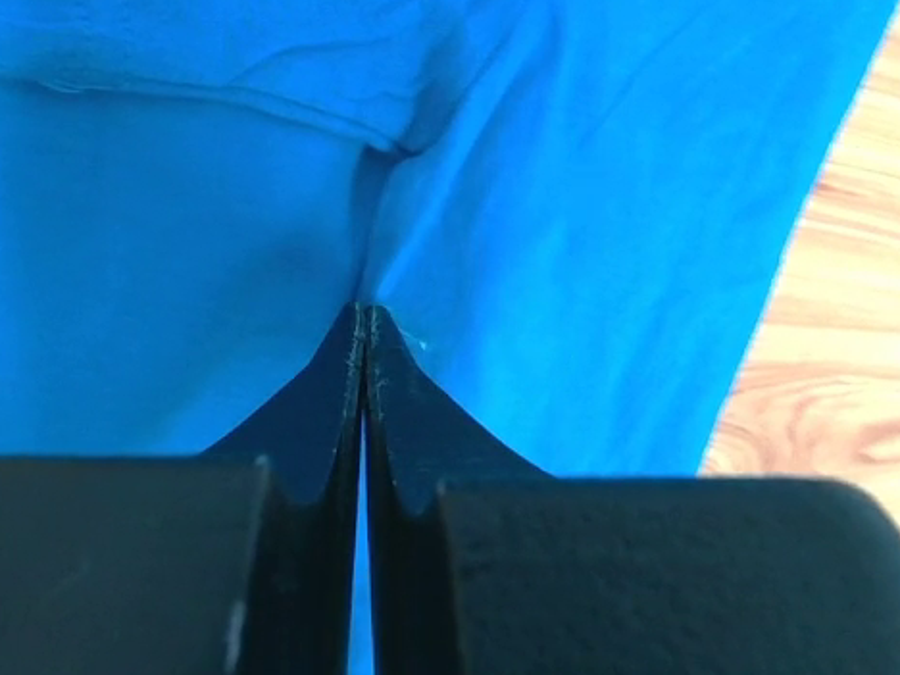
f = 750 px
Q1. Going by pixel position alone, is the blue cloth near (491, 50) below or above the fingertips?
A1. The blue cloth near (491, 50) appears above the fingertips in the camera image.

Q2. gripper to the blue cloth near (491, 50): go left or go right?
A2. Should be right.

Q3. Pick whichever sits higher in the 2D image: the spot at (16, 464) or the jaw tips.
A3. The jaw tips are higher in the 2D image.

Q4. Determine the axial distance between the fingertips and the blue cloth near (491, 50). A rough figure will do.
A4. Approx. 3 centimetres.

